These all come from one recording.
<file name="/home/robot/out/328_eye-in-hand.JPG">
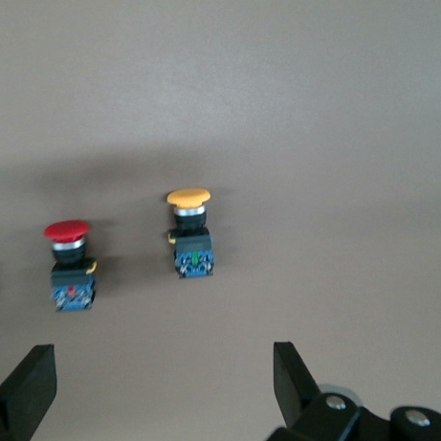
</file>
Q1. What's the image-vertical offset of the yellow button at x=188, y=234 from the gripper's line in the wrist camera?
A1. 2 centimetres up

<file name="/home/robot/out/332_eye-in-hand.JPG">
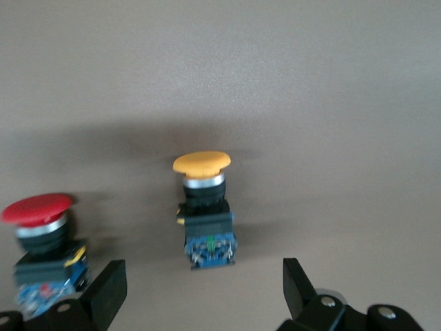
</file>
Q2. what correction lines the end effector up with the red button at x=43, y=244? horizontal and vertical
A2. 11 centimetres left and 1 centimetre up

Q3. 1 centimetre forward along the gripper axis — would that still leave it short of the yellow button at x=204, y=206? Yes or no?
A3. Yes

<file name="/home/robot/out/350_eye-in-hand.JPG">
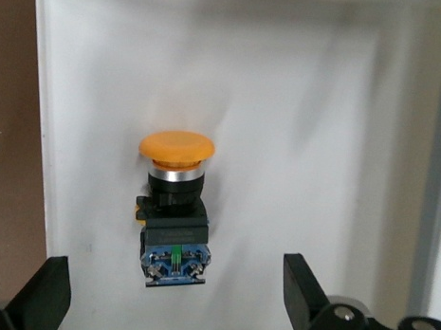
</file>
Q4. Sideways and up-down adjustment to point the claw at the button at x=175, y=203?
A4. 0 centimetres left and 2 centimetres up

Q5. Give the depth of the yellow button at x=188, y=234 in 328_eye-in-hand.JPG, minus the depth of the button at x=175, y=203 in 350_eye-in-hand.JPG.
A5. 16 centimetres

